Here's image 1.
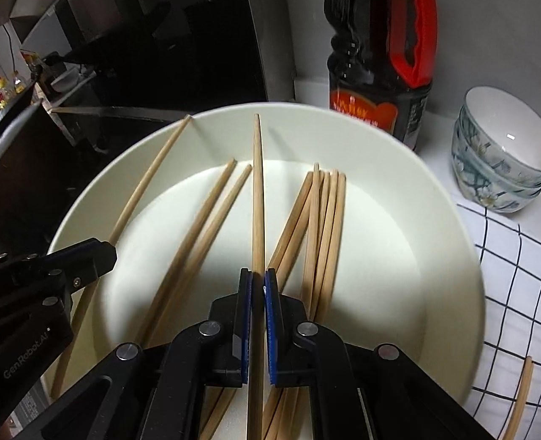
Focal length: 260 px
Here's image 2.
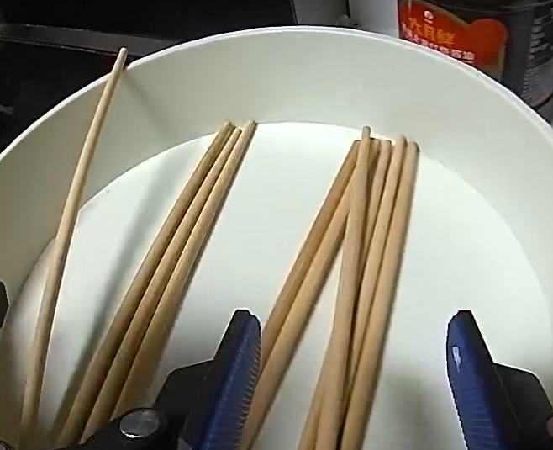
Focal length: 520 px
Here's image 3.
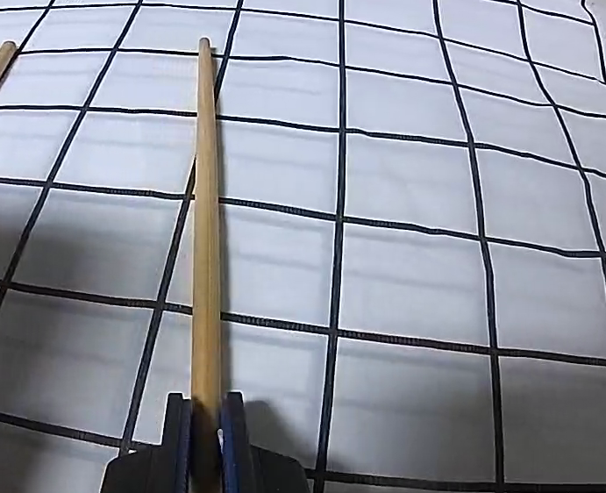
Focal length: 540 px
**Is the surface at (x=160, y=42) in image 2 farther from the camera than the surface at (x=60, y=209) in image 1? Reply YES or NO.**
YES

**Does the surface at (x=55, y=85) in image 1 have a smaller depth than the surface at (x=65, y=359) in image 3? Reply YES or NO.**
NO

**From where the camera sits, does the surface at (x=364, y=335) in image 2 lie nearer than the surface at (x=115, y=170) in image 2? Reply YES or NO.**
YES

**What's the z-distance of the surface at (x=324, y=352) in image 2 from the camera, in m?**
about 0.202 m

